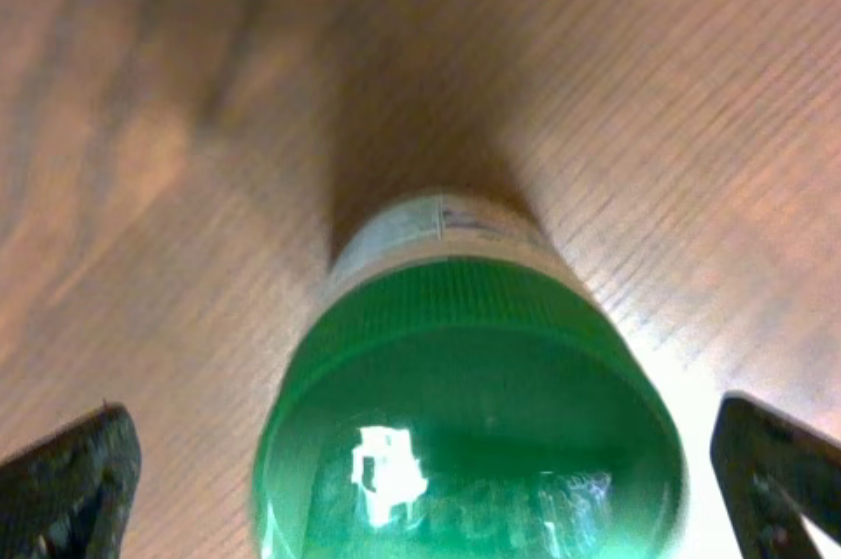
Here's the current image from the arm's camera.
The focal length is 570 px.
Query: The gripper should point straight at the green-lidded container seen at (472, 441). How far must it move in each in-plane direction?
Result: Right 0.8cm / up 1.5cm
